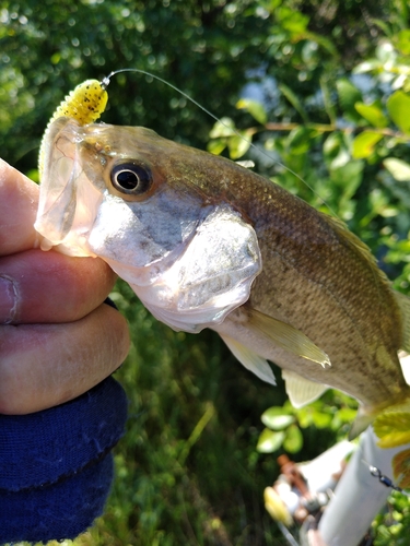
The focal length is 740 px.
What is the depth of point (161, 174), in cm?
19.2
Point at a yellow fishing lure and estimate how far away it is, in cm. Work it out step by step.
Pixel: (79, 108)
Edge pixels: (38, 170), (106, 79)
Size in the image = sqrt((106 - 38)^2 + (170 - 79)^2) = 114 px
Physical size: about 2.9 cm
Distance from the camera = focal length * physical size / size in the image = 740 * 2.9 / 114 = 18.8 cm
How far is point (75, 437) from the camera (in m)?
0.191
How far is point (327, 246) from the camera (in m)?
0.209
